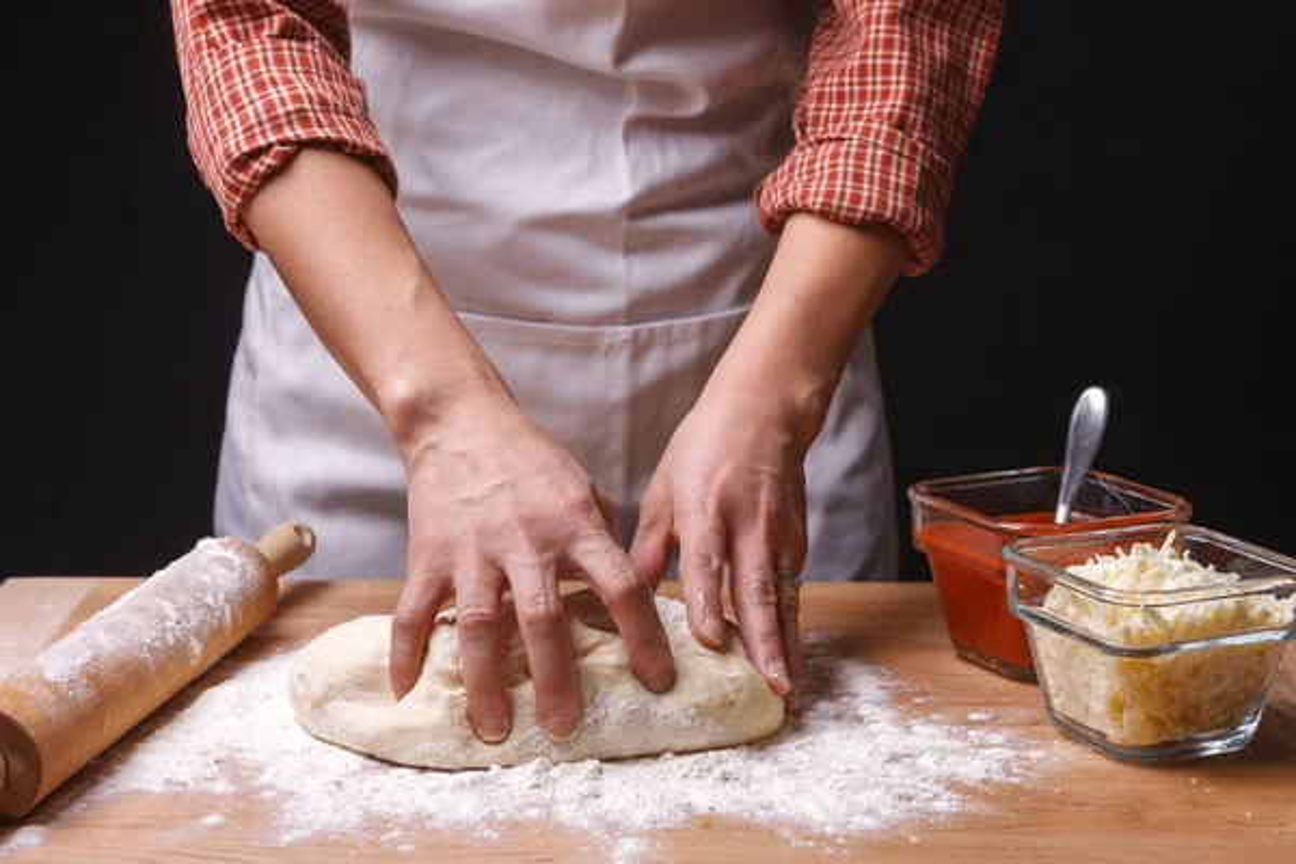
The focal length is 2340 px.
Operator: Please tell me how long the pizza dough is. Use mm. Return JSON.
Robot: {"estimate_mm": 229}
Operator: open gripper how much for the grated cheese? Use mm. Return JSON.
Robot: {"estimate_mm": 112}
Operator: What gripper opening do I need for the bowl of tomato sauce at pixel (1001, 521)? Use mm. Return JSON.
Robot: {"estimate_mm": 111}
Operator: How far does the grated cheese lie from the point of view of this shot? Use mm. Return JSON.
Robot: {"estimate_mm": 1059}
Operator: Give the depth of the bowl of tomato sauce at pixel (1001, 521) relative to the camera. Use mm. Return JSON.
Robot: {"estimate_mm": 1171}
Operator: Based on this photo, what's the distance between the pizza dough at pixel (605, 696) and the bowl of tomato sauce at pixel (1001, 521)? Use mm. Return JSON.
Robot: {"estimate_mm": 225}
